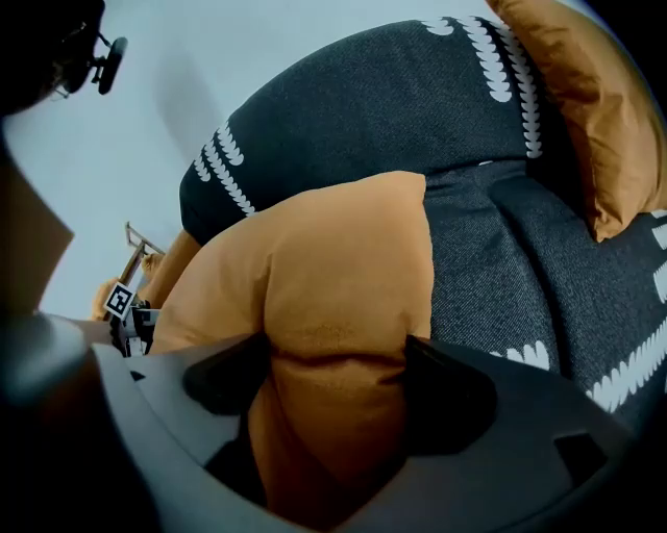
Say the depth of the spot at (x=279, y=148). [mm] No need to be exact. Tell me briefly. I'd say 262 mm.
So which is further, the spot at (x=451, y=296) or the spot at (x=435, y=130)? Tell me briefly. The spot at (x=435, y=130), by depth.
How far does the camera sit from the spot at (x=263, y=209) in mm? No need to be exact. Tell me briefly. That's 368 mm.
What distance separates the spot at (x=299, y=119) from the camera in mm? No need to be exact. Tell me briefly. The camera is 220 mm from the spot at (x=299, y=119).
